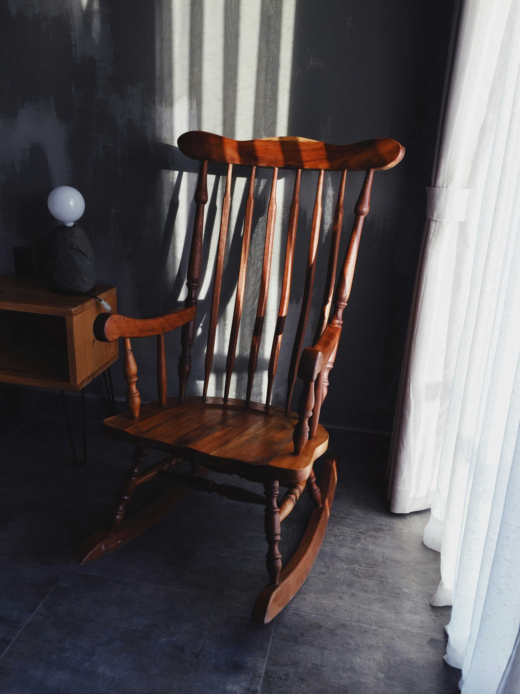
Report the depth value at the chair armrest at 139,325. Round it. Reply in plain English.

Looks like 1.6 meters.

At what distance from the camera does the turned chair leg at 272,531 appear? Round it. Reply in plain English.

The camera is 1.5 meters from the turned chair leg at 272,531.

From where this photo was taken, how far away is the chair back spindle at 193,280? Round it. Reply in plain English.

Somewhere near 1.8 meters.

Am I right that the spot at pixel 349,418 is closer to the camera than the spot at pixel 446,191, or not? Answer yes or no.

no

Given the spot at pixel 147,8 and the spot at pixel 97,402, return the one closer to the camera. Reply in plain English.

The spot at pixel 147,8 is in front.

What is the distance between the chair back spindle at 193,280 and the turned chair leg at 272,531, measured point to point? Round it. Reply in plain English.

I'd say 0.6 meters.

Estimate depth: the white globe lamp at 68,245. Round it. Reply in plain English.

1.9 meters, roughly.

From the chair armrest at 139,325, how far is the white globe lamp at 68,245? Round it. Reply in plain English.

I'd say 0.5 meters.

